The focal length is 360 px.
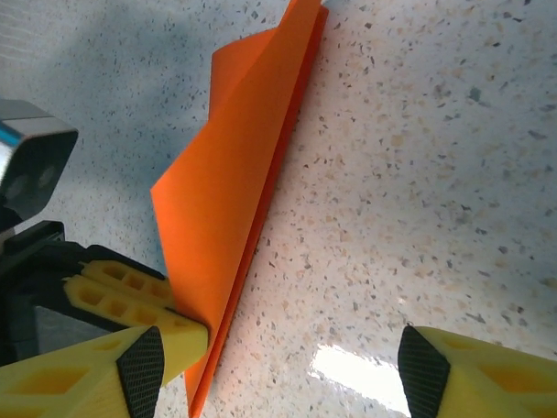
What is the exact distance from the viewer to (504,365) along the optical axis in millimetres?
70

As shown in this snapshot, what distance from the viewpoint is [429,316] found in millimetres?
119

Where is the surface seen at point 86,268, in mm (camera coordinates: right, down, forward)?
(-85, 26, 157)

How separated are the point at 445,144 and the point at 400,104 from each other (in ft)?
0.070

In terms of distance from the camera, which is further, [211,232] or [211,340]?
[211,340]

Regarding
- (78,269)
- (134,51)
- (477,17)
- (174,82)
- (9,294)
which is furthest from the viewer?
(134,51)

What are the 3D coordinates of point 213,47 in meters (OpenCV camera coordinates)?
(-0.035, -0.088, 0.194)

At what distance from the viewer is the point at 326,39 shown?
5.73 inches

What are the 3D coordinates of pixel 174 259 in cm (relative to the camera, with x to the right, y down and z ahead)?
(-4.4, 2.1, 14.9)

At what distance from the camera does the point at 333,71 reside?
0.471ft

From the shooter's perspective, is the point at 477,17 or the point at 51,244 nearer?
the point at 477,17

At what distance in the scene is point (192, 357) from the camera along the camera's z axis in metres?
0.158

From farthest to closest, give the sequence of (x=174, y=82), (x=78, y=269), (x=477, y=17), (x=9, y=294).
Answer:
1. (x=174, y=82)
2. (x=78, y=269)
3. (x=9, y=294)
4. (x=477, y=17)

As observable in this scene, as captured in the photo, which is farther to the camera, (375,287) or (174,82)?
(174,82)

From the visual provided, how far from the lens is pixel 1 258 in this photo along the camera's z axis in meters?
0.146

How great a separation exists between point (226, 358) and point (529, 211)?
0.154 m

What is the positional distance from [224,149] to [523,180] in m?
0.095

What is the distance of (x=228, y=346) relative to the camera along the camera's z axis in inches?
7.42

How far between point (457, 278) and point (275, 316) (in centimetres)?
8.3

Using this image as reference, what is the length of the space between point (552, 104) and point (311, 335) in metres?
0.116

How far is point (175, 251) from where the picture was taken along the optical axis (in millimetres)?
148

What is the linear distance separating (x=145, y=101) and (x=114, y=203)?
0.086 metres

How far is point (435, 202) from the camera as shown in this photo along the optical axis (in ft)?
0.387
